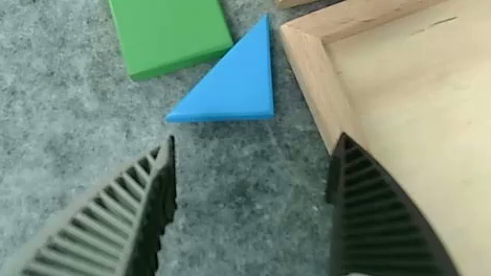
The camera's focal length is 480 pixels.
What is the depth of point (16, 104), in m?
0.14
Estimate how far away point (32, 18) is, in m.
0.15
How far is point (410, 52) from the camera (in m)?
0.15
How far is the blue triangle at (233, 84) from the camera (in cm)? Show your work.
Actual span ≈ 2.1 cm
Opposite edges: (214, 66), (268, 117)
Span in the image = √((268 - 214)² + (117 - 66)²) = 74 px
Distance from the camera = focal length × actual span / span in the image = 480 × 2.1 / 74 = 13.6 cm
